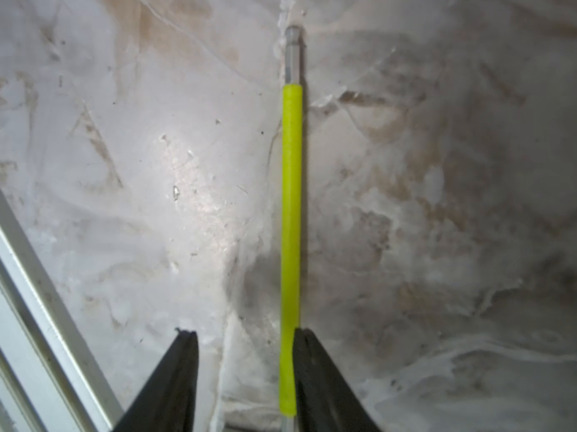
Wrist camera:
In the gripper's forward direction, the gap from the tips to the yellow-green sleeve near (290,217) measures 2.6 cm.
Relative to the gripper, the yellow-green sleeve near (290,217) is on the right.
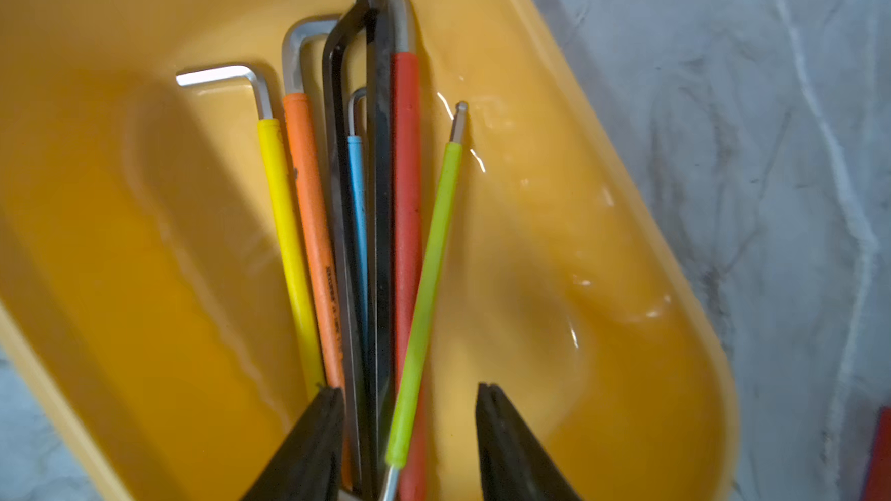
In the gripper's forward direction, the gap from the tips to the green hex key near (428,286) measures 4.9 cm.
